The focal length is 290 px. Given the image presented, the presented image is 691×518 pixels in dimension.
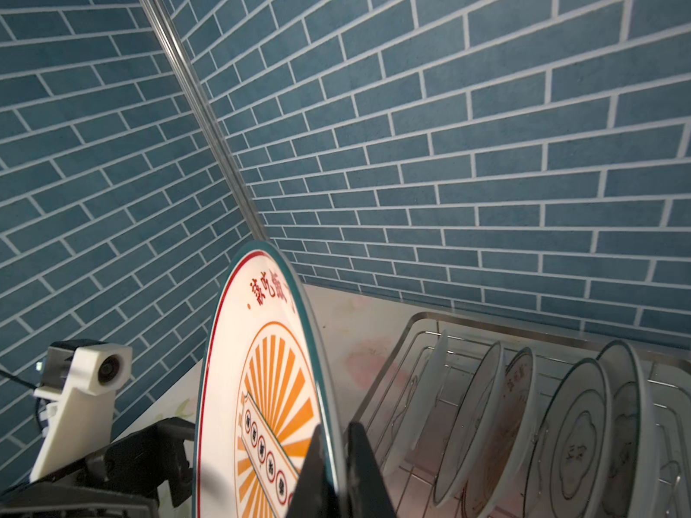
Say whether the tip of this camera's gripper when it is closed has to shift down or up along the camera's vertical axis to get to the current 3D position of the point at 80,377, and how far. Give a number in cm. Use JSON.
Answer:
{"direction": "down", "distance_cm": 2.4}

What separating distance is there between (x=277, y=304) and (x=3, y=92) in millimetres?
717

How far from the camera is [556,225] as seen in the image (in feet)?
1.491

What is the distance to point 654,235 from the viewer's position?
0.396 m

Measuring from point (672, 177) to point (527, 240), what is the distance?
0.551 feet

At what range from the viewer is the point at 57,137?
0.548 metres

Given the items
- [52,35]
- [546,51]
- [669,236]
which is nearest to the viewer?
[546,51]

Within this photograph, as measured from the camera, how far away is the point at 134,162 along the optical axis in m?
0.650

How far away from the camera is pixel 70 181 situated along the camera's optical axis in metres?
0.564

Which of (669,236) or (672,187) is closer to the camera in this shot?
(672,187)

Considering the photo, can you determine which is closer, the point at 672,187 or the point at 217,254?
the point at 672,187

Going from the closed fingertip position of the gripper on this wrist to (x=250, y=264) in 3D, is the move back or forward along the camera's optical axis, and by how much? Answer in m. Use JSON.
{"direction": "forward", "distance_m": 0.069}

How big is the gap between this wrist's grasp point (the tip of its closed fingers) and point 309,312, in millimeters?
38

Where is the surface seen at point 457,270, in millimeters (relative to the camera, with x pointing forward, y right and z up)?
(594, 224, -23)

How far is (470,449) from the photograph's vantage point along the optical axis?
0.835 ft

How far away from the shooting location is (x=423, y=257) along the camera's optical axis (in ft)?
2.043

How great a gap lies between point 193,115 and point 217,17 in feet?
0.751

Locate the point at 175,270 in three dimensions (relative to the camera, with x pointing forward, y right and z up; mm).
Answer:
(729, -436, -28)

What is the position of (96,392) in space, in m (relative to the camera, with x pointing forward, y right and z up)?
(0.199, -0.179, -0.089)

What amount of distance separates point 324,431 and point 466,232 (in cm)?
52.4

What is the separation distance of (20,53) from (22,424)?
634 millimetres

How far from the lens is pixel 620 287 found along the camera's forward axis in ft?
1.473

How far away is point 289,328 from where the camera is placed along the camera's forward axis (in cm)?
13.6

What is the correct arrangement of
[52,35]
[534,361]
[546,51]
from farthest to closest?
[52,35], [546,51], [534,361]

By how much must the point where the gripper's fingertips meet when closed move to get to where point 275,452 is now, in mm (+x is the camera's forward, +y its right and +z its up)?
(48, -31, -36)

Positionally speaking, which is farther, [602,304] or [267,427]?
[602,304]

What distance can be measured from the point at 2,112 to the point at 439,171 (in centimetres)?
75.7
